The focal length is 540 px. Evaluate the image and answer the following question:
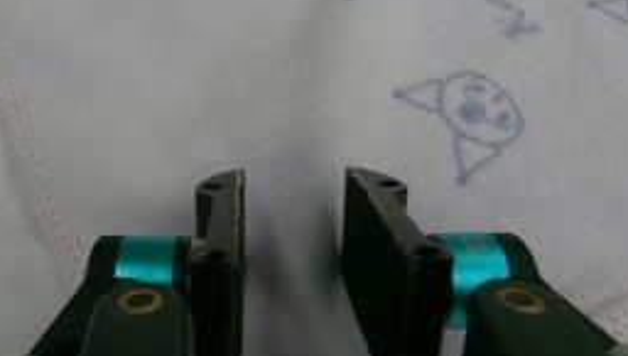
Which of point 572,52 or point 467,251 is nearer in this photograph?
point 467,251

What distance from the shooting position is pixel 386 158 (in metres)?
0.131

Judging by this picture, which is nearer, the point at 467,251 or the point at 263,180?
the point at 467,251

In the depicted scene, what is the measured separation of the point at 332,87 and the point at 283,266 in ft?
0.168

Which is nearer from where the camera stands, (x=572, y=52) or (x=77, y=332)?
(x=77, y=332)

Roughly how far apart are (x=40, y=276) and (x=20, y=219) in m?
0.015

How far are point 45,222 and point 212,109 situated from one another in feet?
0.160

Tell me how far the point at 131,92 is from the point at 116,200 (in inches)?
1.20

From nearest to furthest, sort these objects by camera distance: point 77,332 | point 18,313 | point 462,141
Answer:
point 77,332, point 18,313, point 462,141

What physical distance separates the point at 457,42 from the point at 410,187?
47 millimetres

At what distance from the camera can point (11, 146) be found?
0.405 feet

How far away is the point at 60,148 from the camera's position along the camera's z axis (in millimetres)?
124

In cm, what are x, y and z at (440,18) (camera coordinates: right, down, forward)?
(3.4, -4.4, 15.4)

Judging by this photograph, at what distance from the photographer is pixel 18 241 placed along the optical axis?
114mm

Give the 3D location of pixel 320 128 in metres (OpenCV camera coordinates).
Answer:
(0.001, -0.012, 0.131)

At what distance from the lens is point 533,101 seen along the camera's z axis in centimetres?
14.4

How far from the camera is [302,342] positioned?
0.351 feet

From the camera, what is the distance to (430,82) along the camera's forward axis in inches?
5.63

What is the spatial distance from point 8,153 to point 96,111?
2.4 cm

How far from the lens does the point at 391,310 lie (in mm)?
79

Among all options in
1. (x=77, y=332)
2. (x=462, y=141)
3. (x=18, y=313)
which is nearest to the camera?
(x=77, y=332)

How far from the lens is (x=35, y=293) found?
10.9cm

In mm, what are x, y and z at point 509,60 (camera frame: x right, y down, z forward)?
(51, -31, 150)
